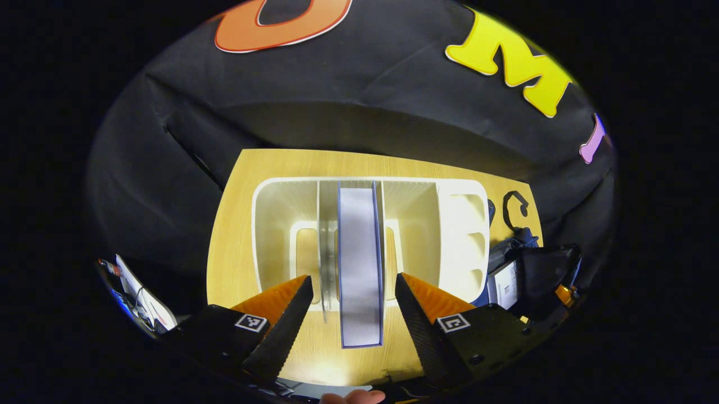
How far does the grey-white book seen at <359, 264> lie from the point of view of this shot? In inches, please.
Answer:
Roughly 5.4 inches.
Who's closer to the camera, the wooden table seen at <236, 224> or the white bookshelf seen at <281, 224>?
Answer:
The white bookshelf.
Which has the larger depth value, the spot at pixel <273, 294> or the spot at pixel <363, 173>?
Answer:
The spot at pixel <363, 173>.
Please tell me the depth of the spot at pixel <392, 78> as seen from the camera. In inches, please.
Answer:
Roughly 9.0 inches.
